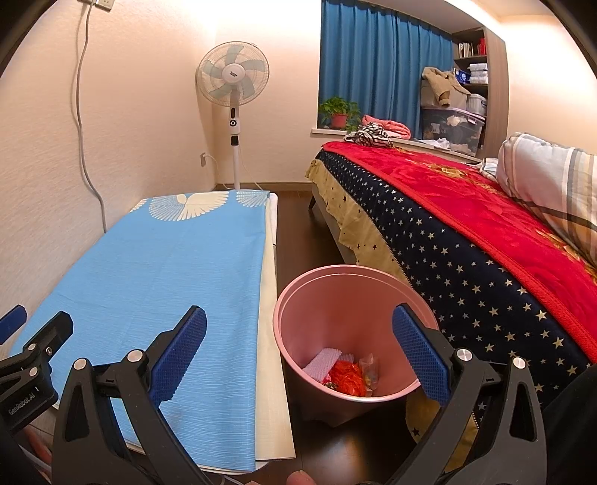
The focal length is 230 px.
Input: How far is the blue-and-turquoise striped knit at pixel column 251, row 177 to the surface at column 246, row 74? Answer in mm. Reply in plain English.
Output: I'd need a view that shows the blue-and-turquoise striped knit, and this one doesn't.
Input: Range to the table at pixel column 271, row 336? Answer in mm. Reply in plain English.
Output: 264 millimetres, roughly.
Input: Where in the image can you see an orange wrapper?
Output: column 349, row 379
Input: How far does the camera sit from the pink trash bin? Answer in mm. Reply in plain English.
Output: The depth is 415 millimetres.
